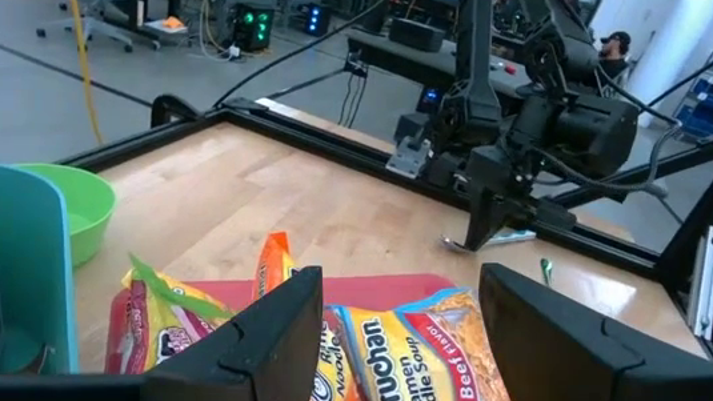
Q1. From where this photo was taken, how far away is the packets at (393, 357)?
A) 0.03 metres B) 0.06 metres C) 0.27 metres D) 0.13 metres
A1. C) 0.27 metres

Q2. how much further is pixel (311, 100) than pixel (191, 316) from the cam
A) 5.73 metres B) 9.30 metres C) 15.09 metres D) 3.53 metres
A2. D) 3.53 metres

Q3. Give me the depth of pixel (707, 112).
A) 16.10 metres B) 4.67 metres C) 8.67 metres
A3. B) 4.67 metres

Q4. Tell me whether pixel (327, 99) is closer to the camera than pixel (356, 45).
A) No B) Yes
A4. A) No

Q5. Out of pixel (321, 71) and pixel (52, 72), which one is the farther away?
A) pixel (52, 72) B) pixel (321, 71)
A5. B) pixel (321, 71)

Q6. Measure the straight-line distance from the packets at (393, 357) to pixel (356, 45).
A) 0.58 metres B) 0.37 metres C) 0.93 metres D) 0.23 metres
A6. C) 0.93 metres

Q7. Measure the straight-line distance from pixel (327, 99) to pixel (707, 112).
A) 6.57 metres B) 4.18 metres
A7. B) 4.18 metres

